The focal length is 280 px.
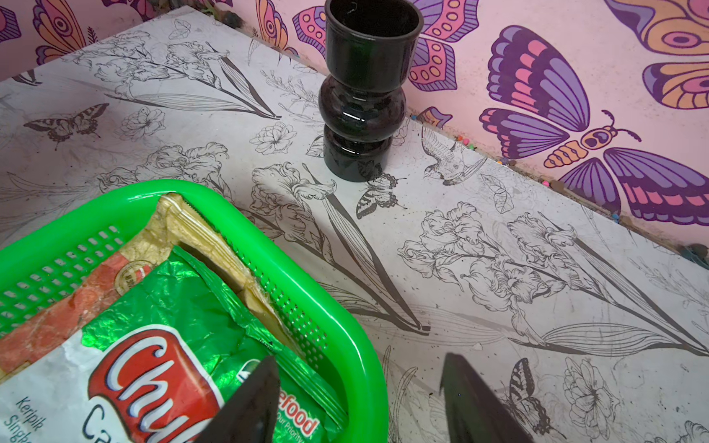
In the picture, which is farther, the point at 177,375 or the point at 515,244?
the point at 515,244

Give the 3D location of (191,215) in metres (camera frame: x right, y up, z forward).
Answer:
(-0.129, 0.005, 0.230)

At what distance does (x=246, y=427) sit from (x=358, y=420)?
0.122 m

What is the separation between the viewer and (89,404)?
0.587 feet

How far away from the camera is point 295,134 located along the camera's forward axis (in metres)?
0.415

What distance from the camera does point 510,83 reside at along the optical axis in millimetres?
383

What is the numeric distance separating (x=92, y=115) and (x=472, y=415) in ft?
1.742

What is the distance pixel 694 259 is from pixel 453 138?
0.370m

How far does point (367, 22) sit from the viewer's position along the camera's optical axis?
29.1 cm

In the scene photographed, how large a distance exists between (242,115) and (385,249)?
28.5cm

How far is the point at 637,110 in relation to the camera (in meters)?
0.331

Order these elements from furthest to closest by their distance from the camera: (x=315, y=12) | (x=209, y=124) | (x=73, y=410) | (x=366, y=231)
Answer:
(x=315, y=12) > (x=209, y=124) > (x=366, y=231) > (x=73, y=410)

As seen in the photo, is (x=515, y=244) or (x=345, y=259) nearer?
(x=345, y=259)

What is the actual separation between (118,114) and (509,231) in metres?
0.550

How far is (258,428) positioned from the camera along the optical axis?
0.081 m

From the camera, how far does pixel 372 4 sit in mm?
280

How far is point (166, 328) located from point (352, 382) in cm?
13.2

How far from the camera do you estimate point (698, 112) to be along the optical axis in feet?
1.004

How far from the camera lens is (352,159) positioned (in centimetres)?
34.7

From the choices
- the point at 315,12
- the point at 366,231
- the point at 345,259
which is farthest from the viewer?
the point at 315,12

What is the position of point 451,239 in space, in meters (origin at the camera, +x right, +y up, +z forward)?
(0.122, -0.020, 0.349)

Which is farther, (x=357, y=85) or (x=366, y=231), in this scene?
(x=366, y=231)

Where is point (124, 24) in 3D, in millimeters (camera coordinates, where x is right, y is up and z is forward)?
(-439, 352, 544)
